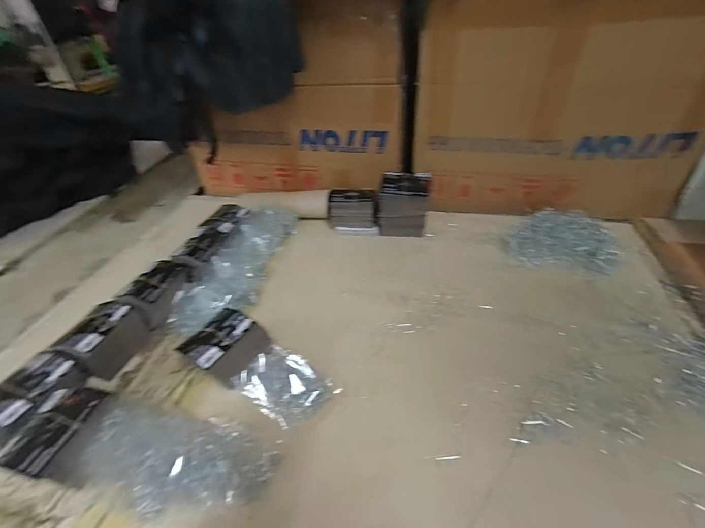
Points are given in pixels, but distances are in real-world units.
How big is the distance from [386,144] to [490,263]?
0.355 metres

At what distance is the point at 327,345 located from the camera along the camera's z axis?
60.7 centimetres

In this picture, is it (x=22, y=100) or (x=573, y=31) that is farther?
(x=22, y=100)

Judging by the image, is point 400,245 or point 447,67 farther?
point 400,245

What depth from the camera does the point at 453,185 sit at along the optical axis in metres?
0.847

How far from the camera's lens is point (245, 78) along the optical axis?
2.324 ft

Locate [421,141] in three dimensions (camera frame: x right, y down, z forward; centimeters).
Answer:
(15.7, -28.0, 80.5)

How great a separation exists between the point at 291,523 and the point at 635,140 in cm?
87.1

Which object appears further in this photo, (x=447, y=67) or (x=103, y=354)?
(x=447, y=67)

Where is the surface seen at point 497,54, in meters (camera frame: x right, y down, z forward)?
(0.259, -0.377, 0.633)

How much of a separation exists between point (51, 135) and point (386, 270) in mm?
1066

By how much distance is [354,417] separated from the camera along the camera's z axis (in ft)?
1.578

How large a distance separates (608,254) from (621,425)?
34.9 centimetres

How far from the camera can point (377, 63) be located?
708 mm

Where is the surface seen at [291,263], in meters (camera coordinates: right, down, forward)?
(-0.133, -0.002, 0.769)

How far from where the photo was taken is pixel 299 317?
2.190 ft

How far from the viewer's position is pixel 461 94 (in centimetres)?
70.3

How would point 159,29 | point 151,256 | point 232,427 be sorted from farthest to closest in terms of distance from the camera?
point 151,256 > point 159,29 > point 232,427

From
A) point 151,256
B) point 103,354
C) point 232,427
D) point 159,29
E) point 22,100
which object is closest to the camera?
point 232,427

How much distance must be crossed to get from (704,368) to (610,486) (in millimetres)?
246

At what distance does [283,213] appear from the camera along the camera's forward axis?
2.759 feet

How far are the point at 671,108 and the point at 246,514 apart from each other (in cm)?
98.3

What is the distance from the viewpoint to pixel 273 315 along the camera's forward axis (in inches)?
26.10
